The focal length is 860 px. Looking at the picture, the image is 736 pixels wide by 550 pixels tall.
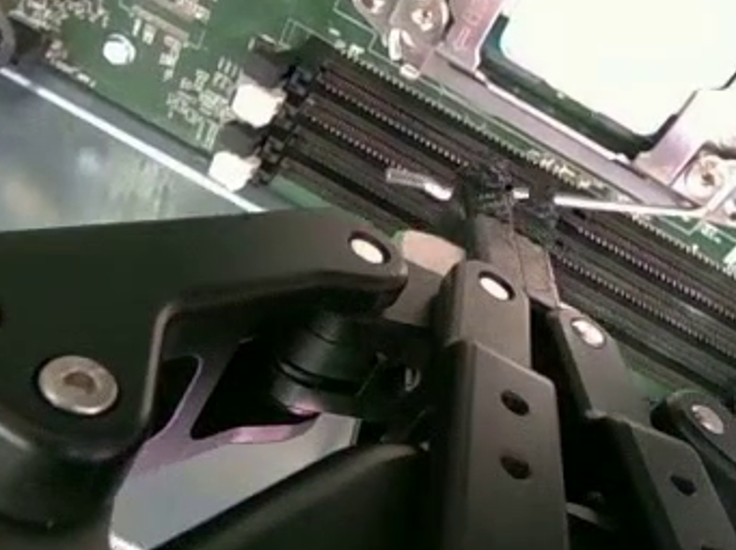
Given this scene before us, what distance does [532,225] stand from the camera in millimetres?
150

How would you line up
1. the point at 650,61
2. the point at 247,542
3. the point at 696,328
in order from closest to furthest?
1. the point at 247,542
2. the point at 650,61
3. the point at 696,328

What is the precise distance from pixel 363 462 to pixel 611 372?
0.155ft

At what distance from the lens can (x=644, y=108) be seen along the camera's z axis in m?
0.174

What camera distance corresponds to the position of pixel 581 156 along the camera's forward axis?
0.627 feet

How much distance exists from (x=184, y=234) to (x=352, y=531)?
40 millimetres

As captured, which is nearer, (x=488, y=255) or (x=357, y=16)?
(x=488, y=255)

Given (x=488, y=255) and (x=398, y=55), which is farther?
(x=398, y=55)

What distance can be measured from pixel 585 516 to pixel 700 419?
0.033 metres

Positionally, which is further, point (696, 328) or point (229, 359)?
point (696, 328)

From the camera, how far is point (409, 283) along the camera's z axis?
11.9cm

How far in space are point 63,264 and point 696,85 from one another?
0.132m

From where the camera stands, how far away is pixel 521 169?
0.200 metres

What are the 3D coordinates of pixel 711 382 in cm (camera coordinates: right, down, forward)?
(8.9, 2.8, 21.7)

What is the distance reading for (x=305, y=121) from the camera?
0.205 m

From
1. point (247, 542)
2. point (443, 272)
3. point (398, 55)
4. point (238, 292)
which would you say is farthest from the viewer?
point (398, 55)

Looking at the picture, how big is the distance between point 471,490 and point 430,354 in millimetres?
33

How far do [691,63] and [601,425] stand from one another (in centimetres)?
9.6

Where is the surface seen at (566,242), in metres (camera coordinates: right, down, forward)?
(0.049, -0.008, 0.207)

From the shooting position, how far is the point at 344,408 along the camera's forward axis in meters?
0.112

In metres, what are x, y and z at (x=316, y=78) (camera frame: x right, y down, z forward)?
(-0.011, -0.044, 0.195)

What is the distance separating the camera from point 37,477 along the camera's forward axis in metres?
0.068

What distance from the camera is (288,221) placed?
0.360ft
